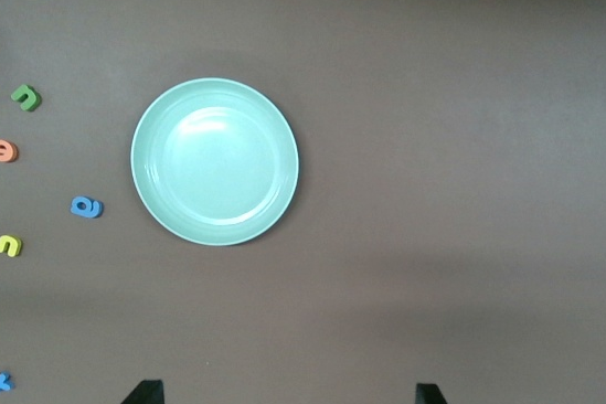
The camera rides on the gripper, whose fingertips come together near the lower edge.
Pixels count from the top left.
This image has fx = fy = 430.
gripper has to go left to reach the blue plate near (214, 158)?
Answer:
Yep
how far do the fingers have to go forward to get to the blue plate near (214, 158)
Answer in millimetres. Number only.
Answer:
383
